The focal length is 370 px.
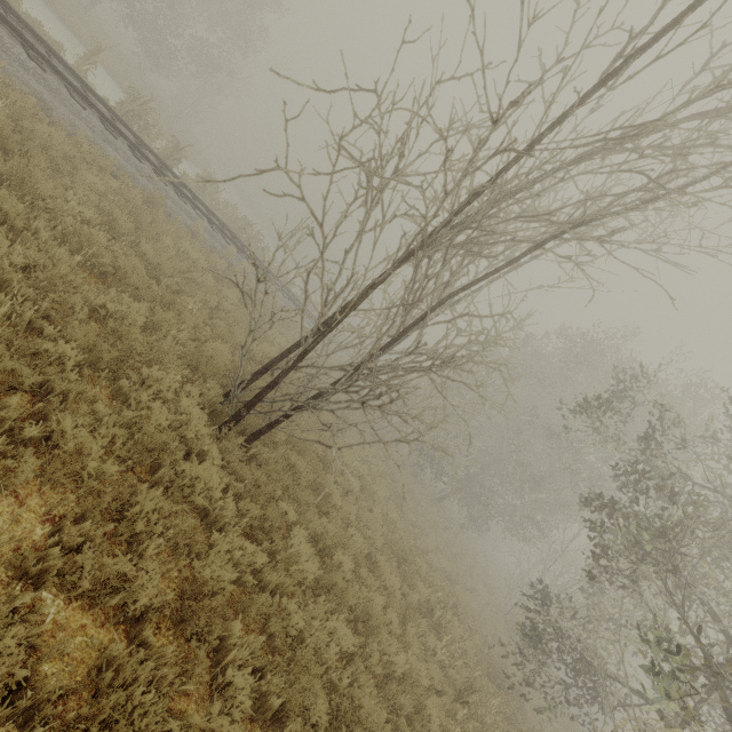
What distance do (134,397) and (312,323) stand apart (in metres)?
21.7

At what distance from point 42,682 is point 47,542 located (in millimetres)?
1175

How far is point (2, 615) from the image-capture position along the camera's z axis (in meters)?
2.41

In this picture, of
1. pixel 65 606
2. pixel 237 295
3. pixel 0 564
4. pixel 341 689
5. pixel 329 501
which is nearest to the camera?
pixel 0 564

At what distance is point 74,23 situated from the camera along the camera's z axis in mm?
19719

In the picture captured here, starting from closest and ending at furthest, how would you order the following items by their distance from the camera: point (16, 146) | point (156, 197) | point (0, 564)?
1. point (0, 564)
2. point (16, 146)
3. point (156, 197)

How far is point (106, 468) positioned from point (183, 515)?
1.50m

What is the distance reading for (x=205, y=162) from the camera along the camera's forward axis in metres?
34.7

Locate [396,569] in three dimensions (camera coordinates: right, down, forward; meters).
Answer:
(0.82, 5.46, 9.85)

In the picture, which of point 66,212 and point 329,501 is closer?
point 66,212

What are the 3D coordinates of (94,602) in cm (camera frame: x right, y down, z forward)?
(-217, 189, 293)

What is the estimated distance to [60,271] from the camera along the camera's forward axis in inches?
183

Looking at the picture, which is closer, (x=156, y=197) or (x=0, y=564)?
(x=0, y=564)

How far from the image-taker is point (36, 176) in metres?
5.44

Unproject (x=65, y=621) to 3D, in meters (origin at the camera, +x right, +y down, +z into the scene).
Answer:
(-2.38, 2.03, 2.90)

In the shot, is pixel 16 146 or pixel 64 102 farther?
pixel 64 102

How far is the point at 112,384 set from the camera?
509 cm

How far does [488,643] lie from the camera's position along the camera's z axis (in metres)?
13.1

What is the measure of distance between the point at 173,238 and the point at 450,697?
12.3m

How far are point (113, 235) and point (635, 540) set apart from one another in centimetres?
1299

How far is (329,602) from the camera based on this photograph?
6.04m

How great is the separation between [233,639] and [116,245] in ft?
23.0

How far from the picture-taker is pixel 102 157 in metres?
8.80
